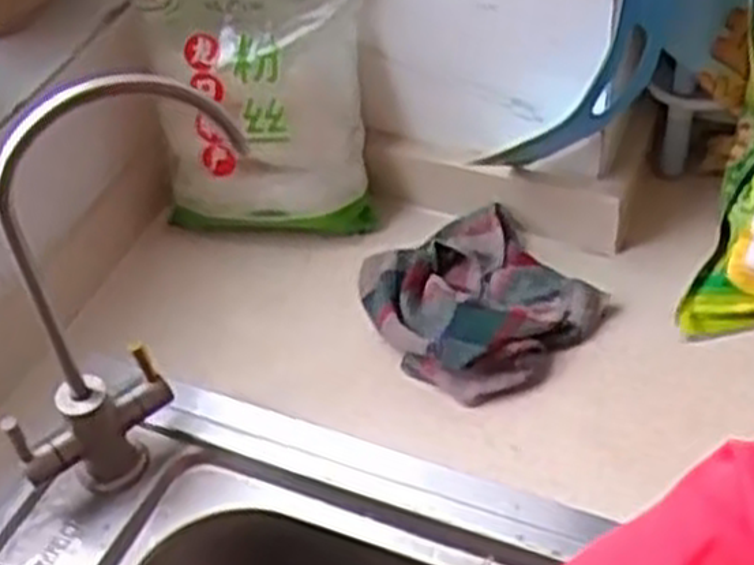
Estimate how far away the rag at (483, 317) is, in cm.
69.2
